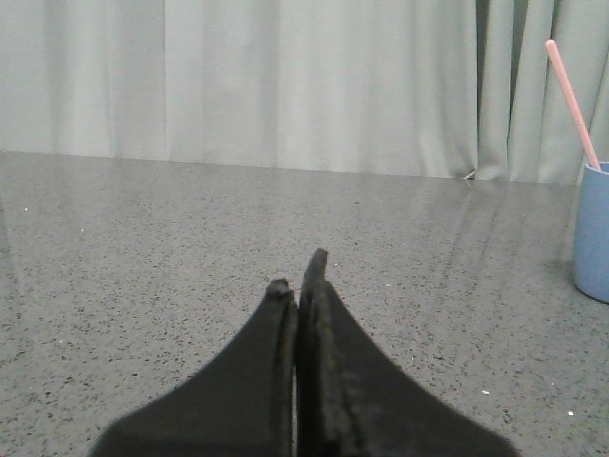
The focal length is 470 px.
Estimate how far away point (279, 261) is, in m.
0.42
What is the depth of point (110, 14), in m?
0.72
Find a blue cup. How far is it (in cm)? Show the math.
Location: (591, 247)
Opposite edges: (591, 168), (591, 296)
Span in pixels = 296 - 168 = 128 px
True span ≈ 10.6 cm
Depth = focal length * true span / span in pixels = 470 * 10.6 / 128 = 38.9 cm
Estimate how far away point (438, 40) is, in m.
0.74
